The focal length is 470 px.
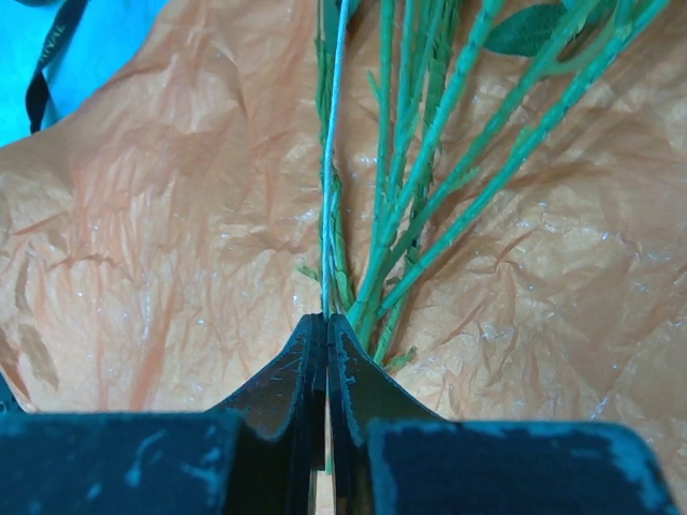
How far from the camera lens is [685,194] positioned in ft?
0.49

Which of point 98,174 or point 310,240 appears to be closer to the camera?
point 310,240

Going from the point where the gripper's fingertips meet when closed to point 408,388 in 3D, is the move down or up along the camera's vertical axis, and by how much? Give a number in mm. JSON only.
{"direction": "down", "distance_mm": 37}

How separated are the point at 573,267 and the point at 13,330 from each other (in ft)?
1.26

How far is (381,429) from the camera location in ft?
0.11

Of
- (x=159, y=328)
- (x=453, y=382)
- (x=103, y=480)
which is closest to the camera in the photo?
(x=103, y=480)

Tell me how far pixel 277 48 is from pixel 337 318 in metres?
0.18

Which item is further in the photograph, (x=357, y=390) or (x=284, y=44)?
(x=284, y=44)

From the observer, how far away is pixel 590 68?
0.462 ft

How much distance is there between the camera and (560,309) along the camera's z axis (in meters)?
0.17

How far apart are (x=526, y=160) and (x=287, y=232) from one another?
4.73 inches

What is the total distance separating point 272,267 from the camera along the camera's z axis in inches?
9.68

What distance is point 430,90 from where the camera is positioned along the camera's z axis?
188mm

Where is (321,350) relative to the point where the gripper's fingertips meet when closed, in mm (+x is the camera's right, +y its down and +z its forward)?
(0, 0, -39)

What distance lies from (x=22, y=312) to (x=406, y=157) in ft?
1.05

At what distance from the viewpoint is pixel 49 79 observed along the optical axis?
0.39 metres

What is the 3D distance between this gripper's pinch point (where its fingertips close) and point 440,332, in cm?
6.6

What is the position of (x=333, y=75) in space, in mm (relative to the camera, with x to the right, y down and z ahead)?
(-5, -88, 224)

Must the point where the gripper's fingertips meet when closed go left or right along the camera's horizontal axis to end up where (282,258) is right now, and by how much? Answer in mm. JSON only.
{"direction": "left", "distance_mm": 26}

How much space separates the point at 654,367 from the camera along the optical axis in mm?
147

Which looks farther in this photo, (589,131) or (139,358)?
(139,358)

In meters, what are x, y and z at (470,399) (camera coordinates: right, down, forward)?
(0.052, 0.058, 0.189)

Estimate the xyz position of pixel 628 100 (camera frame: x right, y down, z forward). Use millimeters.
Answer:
(99, -55, 161)

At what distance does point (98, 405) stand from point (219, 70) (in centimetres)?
24.7

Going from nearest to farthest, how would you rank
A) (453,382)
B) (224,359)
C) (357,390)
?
1. (357,390)
2. (453,382)
3. (224,359)

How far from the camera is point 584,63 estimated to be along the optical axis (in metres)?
0.16

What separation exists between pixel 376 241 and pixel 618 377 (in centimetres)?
10.1
